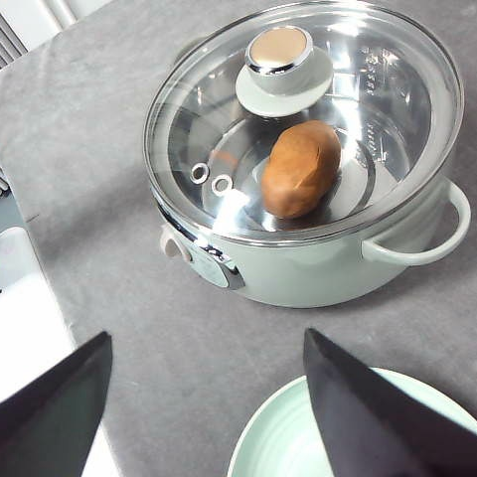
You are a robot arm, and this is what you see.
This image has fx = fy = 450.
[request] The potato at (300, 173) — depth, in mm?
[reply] Around 363 millimeters.
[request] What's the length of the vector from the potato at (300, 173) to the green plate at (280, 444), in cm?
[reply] Around 21.7 centimeters.
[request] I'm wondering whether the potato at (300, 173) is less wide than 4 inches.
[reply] Yes.
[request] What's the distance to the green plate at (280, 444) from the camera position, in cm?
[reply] Around 35.8 centimeters.
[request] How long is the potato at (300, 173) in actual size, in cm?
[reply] Around 8.8 centimeters.
